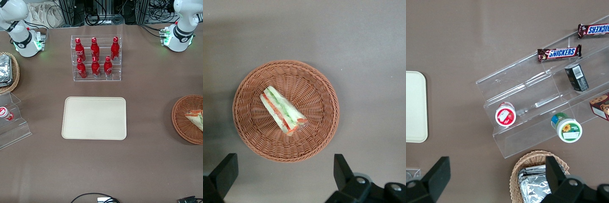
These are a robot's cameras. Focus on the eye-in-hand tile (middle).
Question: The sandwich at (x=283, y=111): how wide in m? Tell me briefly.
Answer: For the sandwich at (x=283, y=111), the width is 0.054 meters.

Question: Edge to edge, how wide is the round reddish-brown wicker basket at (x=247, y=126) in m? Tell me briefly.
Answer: The round reddish-brown wicker basket at (x=247, y=126) measures 0.292 meters across.

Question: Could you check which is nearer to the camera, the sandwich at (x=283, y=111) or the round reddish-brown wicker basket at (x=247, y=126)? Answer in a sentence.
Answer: Comparing the sandwich at (x=283, y=111) with the round reddish-brown wicker basket at (x=247, y=126), the nearer to the camera is the sandwich.

